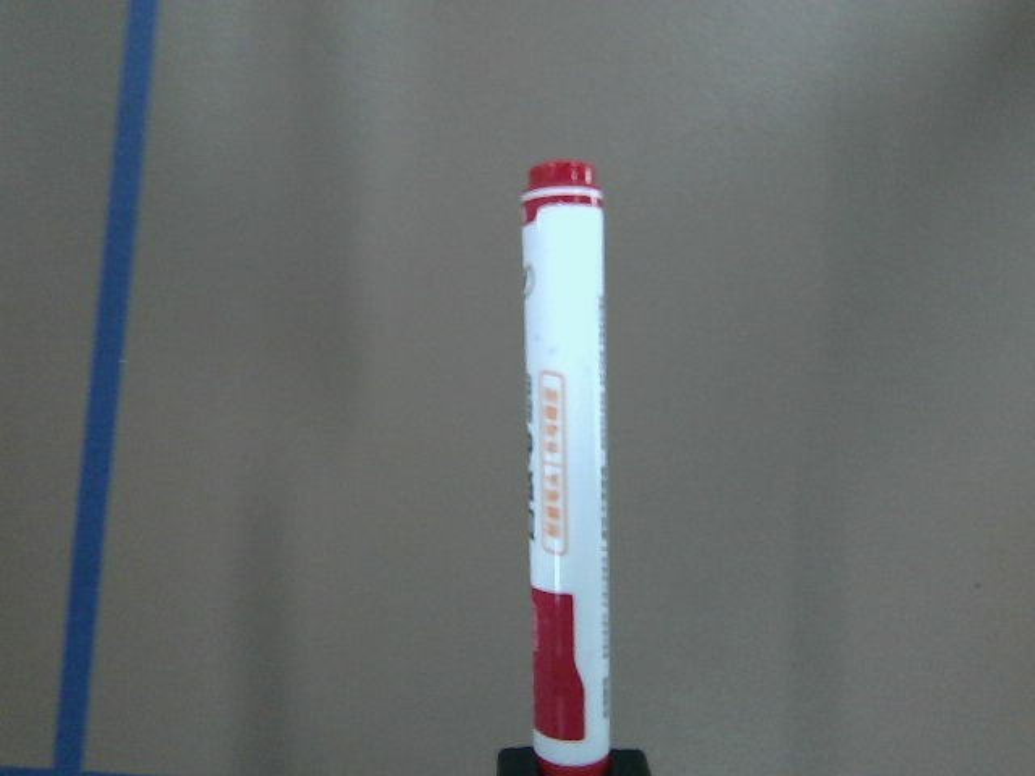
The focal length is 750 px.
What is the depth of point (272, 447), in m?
0.271
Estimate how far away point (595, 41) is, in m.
0.286
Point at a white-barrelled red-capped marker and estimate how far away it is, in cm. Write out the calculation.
Location: (561, 233)
Edges: (528, 468), (604, 467)
Size in pixels = √((604 - 528)² + (468 - 467)²) = 76 px
Physical size ≈ 1.3 cm
Depth = focal length · physical size / size in pixels = 750 · 1.3 / 76 = 12.8 cm
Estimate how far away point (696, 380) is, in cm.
29.2
